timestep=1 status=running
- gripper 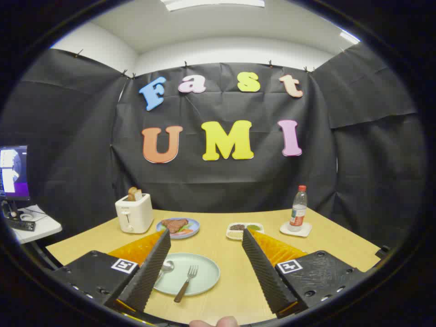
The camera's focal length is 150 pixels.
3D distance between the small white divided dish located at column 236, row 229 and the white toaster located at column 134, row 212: 427 millimetres
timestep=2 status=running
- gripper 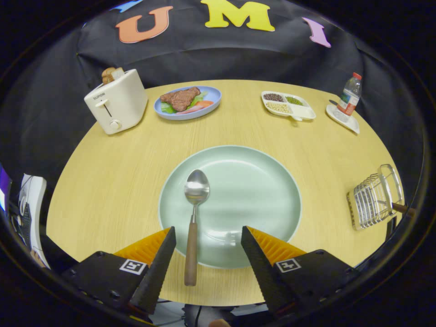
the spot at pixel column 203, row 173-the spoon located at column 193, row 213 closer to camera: the spoon located at column 193, row 213
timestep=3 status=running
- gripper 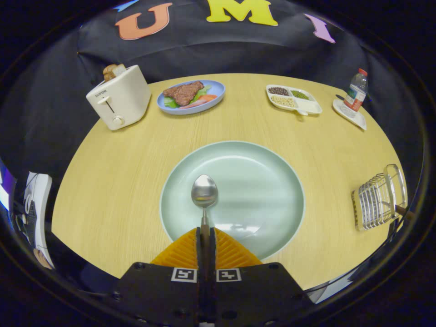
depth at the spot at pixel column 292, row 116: 320 millimetres
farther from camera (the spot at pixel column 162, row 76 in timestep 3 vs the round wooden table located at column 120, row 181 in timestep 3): the spot at pixel column 162, row 76 in timestep 3
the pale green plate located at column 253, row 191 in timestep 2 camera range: 221 millimetres
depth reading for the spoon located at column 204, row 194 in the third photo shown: 194 millimetres
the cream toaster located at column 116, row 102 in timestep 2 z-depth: 262 millimetres
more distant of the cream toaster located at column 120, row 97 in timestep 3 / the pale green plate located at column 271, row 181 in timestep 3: the cream toaster
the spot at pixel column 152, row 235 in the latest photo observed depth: 182 millimetres
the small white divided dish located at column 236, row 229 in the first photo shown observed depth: 558 millimetres
